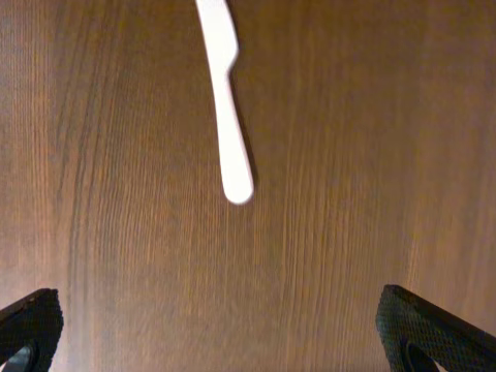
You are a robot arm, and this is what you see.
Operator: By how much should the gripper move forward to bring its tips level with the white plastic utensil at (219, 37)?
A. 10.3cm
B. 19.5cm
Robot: B
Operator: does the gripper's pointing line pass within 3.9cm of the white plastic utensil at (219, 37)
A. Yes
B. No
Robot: B
